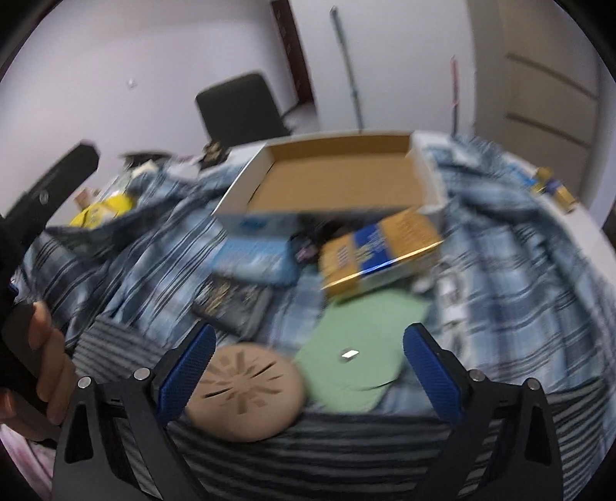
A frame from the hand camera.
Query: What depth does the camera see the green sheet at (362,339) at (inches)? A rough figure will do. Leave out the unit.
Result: 6
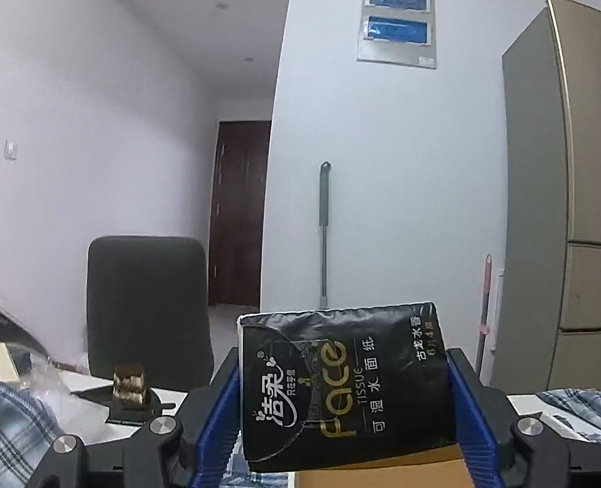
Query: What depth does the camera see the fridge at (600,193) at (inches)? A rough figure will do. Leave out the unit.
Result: 30
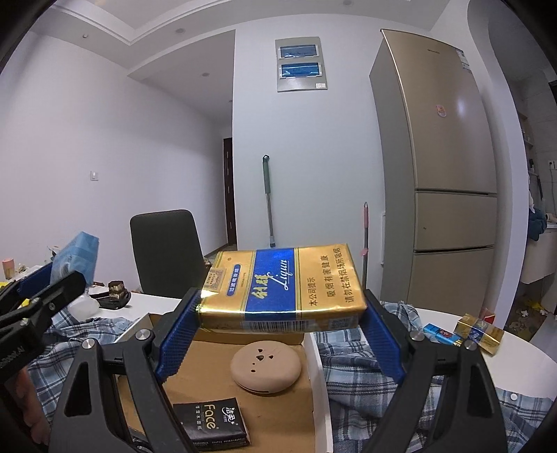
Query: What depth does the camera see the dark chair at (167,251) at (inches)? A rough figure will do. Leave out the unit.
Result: 38
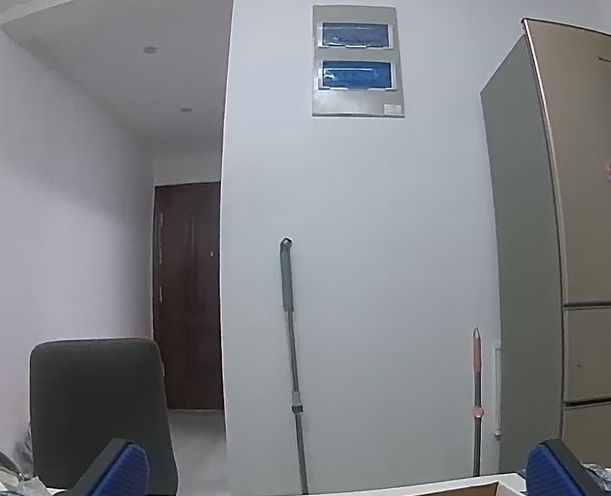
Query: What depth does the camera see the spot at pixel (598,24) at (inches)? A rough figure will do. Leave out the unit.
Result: 65
